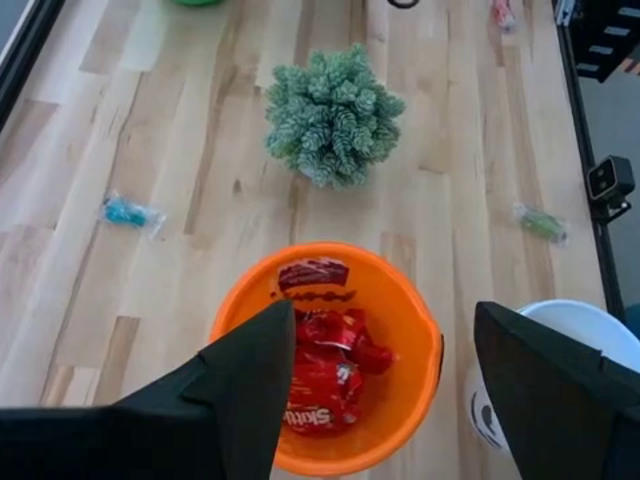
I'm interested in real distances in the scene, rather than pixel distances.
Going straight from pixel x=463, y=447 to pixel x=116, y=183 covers 46.6 centimeters.
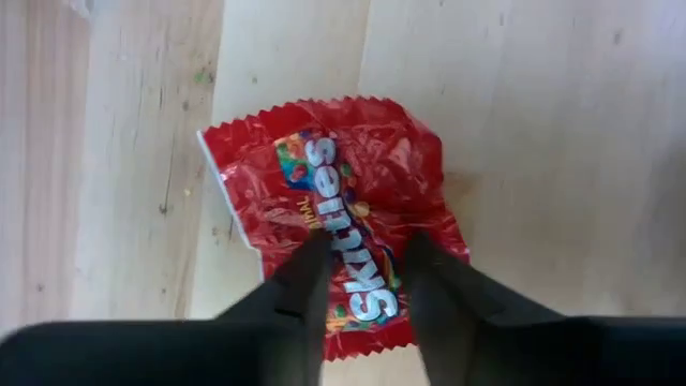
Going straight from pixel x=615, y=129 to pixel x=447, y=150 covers 3.9 centimeters.
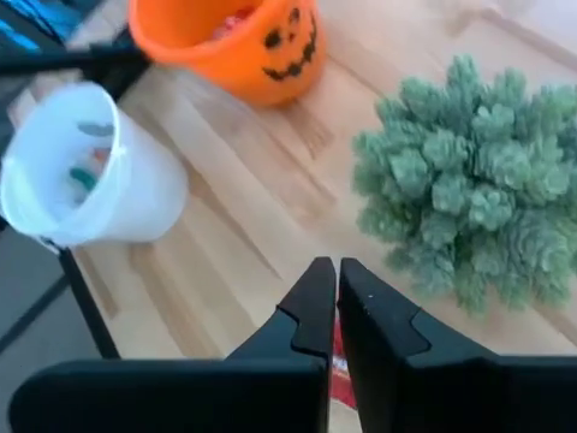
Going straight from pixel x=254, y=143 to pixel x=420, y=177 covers 24.9 centimeters.
